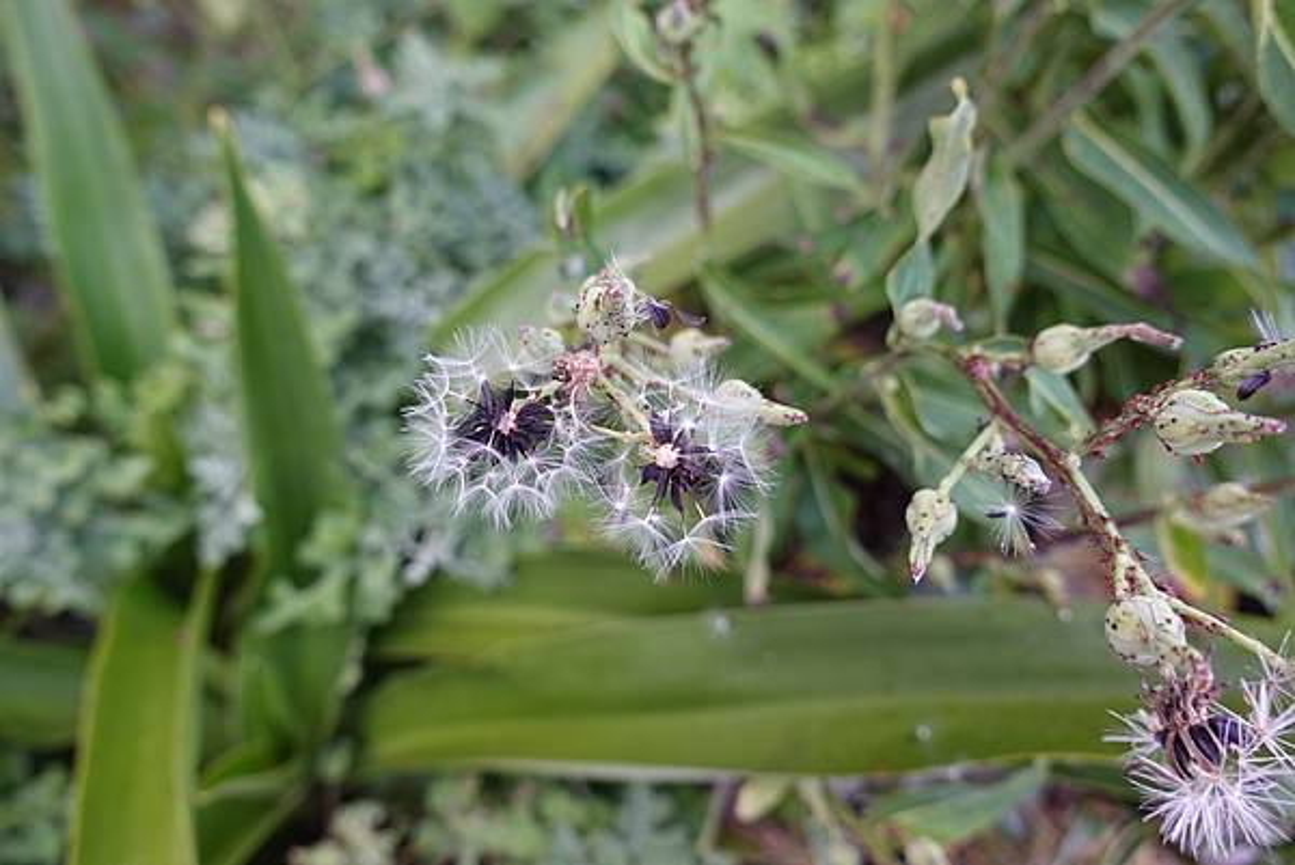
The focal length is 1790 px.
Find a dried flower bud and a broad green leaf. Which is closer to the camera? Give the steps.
Dried flower bud: at (1091, 339), depth ≈ 20.3 cm
Broad green leaf: at (762, 691), depth ≈ 27.9 cm
Compare the depths: 20.3 < 27.9
Closer: dried flower bud
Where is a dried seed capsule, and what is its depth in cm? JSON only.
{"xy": [1207, 423], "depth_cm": 18.2}
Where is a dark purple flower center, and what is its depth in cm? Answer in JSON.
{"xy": [674, 462], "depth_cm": 17.6}
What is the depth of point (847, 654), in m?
0.277
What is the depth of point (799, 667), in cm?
27.9
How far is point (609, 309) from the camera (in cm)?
17.7
